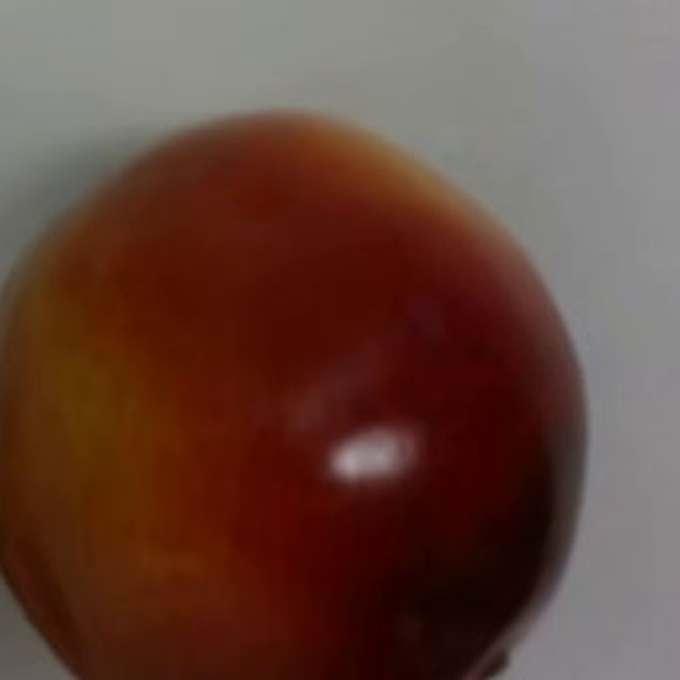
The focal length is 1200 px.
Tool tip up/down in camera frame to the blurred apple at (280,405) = up
